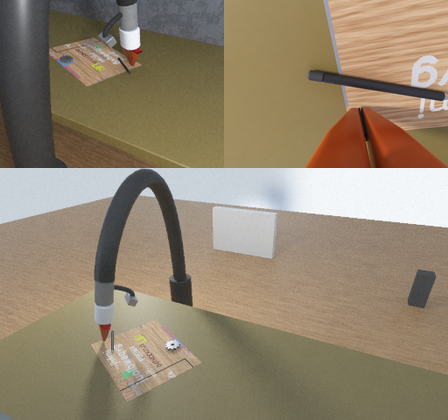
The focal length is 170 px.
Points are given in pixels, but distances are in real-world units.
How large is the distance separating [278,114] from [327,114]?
0.04 m

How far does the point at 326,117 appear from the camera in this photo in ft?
0.47

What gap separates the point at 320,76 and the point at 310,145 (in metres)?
0.09

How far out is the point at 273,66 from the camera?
0.381 ft

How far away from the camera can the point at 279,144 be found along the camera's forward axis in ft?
0.55

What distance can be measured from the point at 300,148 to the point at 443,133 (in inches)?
5.36

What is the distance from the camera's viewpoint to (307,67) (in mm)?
116

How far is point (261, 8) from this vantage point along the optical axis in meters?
0.10

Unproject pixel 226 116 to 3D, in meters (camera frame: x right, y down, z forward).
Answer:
(-0.094, 0.028, 0.147)

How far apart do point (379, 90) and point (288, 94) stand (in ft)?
0.22

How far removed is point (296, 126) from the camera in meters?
0.15

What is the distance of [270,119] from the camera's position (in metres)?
0.15

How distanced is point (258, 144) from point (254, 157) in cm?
2.6

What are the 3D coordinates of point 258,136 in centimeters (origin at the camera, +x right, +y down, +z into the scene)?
(-7.3, 4.9, 16.1)

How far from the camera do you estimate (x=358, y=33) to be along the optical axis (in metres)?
0.10

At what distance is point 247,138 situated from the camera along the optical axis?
0.536 feet

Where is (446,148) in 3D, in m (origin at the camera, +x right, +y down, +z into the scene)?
(0.108, 0.064, 0.163)
